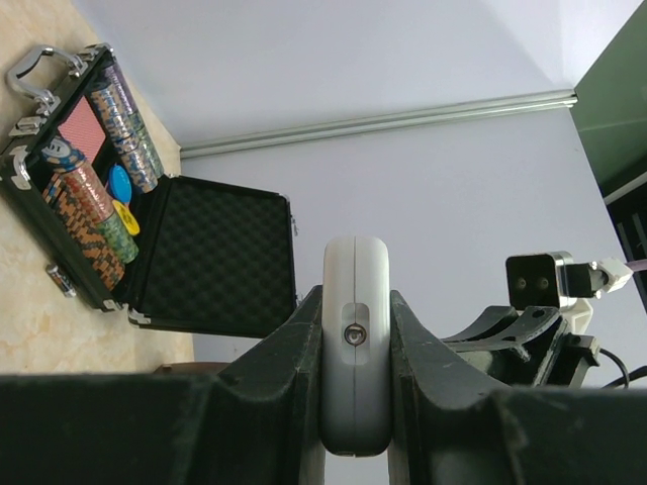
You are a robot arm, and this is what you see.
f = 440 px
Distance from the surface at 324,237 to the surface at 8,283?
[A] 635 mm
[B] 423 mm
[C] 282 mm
[A]
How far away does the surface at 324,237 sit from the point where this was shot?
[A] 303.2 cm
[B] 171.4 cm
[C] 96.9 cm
[C]
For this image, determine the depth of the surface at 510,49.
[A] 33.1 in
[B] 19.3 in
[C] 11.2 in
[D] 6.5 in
[A]
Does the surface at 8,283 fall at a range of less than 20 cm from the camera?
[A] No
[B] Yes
[A]
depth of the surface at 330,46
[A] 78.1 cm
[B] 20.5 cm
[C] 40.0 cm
[A]
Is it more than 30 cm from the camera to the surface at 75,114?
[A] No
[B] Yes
[B]
